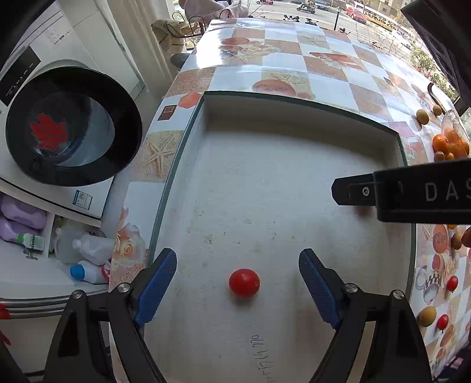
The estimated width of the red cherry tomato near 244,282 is 2.2 cm.
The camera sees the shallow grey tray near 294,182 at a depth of 15.1 cm.
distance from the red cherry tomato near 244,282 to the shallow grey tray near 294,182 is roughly 9.1 cm
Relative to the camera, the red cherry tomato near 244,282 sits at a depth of 11.4 cm.
